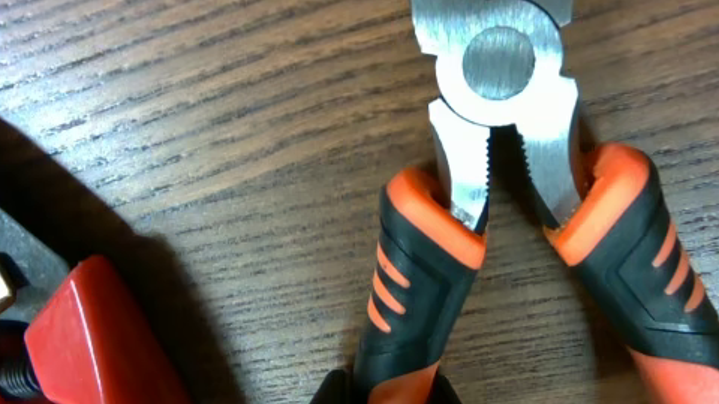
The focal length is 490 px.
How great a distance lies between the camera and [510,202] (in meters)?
0.082

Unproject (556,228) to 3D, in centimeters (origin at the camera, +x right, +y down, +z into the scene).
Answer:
(2.9, 0.4, 6.9)

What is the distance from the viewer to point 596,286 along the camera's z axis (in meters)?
0.068

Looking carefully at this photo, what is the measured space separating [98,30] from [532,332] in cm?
9.2

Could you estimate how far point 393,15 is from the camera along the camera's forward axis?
7.6 centimetres

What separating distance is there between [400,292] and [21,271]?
66mm

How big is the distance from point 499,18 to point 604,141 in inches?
1.13

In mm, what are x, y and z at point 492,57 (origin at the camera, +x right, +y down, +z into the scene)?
(18, -20, 65)

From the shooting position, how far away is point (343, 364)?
9.6cm

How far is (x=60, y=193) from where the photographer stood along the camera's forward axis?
0.093m

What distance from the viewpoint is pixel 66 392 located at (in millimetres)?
85

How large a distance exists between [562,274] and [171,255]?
0.072 meters

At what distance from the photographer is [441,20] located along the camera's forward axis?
66 mm

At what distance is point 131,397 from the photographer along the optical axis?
8.5cm

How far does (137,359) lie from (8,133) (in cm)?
4.7

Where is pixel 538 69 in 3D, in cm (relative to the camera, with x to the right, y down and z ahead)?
(2.4, -1.8, 6.5)

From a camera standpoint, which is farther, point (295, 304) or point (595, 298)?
point (295, 304)

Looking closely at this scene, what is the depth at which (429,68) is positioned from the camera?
0.255 feet

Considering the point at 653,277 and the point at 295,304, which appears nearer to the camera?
the point at 653,277

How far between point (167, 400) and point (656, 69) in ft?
0.333
